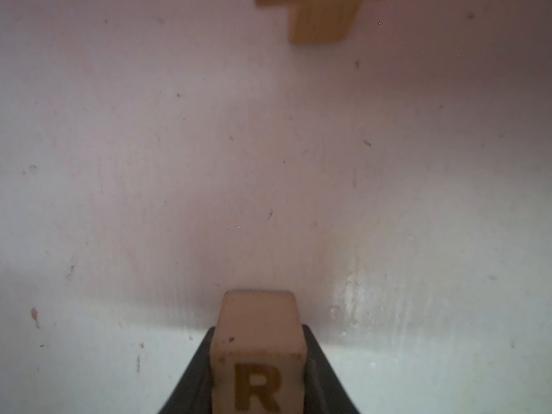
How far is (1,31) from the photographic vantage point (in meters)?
0.082

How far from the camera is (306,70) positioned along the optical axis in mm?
83

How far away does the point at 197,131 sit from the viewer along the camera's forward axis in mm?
88

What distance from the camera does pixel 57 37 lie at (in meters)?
0.082

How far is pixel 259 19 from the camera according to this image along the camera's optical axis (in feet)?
0.261

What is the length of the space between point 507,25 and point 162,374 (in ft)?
0.620

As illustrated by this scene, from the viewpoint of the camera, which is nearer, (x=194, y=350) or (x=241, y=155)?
(x=241, y=155)

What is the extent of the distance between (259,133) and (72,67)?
0.248 ft

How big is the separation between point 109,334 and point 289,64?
139 mm

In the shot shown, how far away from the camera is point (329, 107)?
0.085 m

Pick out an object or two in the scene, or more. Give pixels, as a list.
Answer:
- wooden stand [323, 21]

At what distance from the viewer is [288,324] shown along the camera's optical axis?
0.081 m

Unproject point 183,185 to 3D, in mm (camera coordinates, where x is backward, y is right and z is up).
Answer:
(-92, -38, 8)

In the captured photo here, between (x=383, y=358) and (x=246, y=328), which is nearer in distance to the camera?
(x=246, y=328)

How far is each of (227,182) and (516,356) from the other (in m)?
0.136

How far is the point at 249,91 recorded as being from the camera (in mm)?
84

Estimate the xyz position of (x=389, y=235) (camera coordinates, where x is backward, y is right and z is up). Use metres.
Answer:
(-0.094, 0.044, -0.010)
